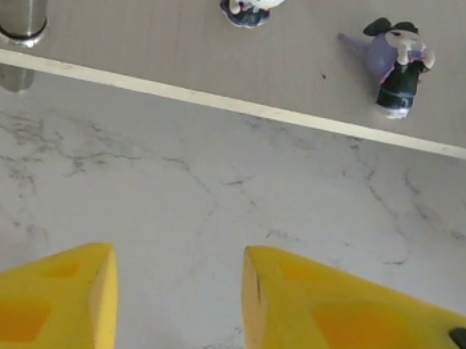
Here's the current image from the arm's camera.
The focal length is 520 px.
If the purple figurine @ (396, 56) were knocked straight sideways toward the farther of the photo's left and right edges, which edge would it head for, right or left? Left
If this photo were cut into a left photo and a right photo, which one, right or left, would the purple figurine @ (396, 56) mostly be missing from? Left
